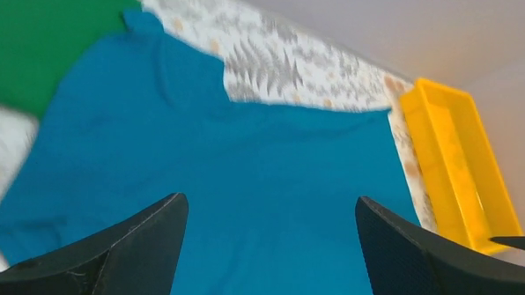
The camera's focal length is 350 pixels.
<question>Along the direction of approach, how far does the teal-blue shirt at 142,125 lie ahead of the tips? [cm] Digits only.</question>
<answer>20.1</answer>
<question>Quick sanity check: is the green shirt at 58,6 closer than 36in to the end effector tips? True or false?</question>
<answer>True</answer>
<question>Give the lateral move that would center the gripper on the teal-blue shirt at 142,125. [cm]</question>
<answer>14.8 to the left</answer>
